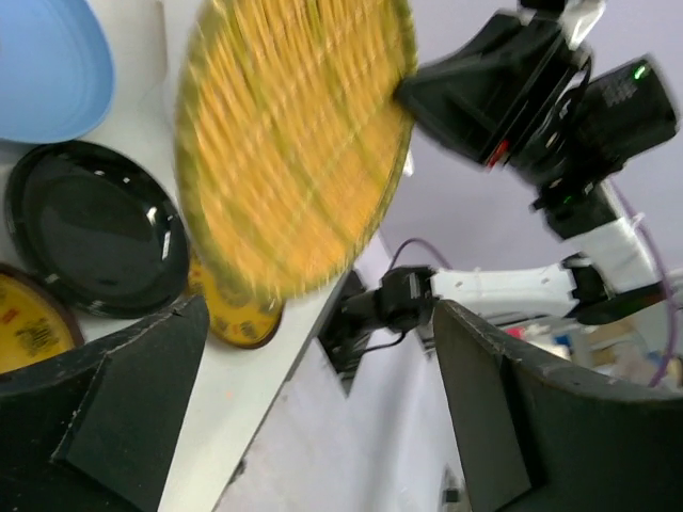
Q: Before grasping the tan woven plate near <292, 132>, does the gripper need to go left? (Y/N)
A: Y
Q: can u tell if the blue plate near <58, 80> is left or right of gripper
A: Left
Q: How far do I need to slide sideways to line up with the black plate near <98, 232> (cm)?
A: Left: 18.4 centimeters
